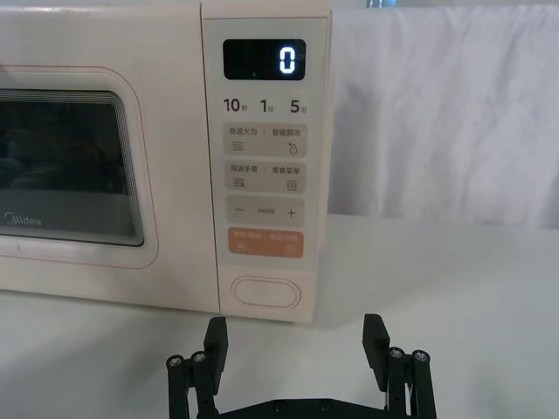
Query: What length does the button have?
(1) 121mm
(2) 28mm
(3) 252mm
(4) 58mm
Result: (4) 58mm
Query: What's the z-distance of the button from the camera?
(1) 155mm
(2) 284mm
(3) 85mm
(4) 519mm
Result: (2) 284mm
